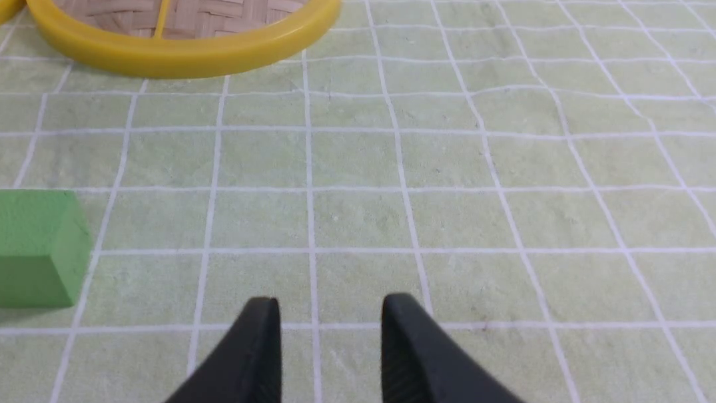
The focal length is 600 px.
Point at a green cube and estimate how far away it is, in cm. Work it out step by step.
Position in the image: (26, 246)
Opposite edges: (26, 308), (28, 189)
Span in the image = sqrt((28 - 26)**2 + (308 - 189)**2) = 119 px
Actual span ~ 4.8 cm
Depth = focal length * actual span / span in the image = 600 * 4.8 / 119 = 24.2 cm
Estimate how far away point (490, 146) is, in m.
0.32
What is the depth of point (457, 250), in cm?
27.3
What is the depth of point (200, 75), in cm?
36.4
